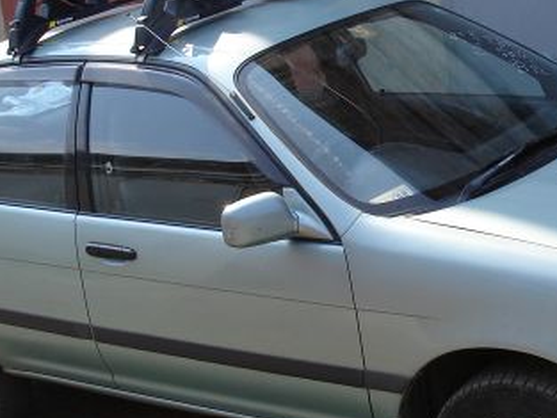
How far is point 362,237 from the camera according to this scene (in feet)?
12.8

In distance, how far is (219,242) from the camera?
4.22 m

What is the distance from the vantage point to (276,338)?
415 cm

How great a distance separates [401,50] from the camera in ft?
15.5

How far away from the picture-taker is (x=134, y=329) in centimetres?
457

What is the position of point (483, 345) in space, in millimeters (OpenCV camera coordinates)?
(574, 385, 3652)

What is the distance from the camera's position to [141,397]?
473 cm

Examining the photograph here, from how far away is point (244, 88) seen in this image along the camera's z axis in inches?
169

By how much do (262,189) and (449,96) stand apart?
810 mm

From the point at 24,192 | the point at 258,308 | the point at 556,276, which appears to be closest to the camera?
the point at 556,276

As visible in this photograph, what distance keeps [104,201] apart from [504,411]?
166 centimetres

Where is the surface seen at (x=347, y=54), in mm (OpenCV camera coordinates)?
(242, -538, 4577)

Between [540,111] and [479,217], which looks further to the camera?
[540,111]

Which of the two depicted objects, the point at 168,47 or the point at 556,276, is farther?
the point at 168,47

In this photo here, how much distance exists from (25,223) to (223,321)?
3.16 feet

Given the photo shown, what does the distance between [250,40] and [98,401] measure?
2.05 m

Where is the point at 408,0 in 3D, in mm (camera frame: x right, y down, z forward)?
(504, -807, 5092)

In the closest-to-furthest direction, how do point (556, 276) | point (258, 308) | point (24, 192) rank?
point (556, 276), point (258, 308), point (24, 192)

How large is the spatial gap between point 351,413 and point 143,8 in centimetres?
161

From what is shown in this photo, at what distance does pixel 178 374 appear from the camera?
178 inches

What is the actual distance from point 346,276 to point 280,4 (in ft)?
4.55

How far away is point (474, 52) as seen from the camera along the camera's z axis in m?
4.86
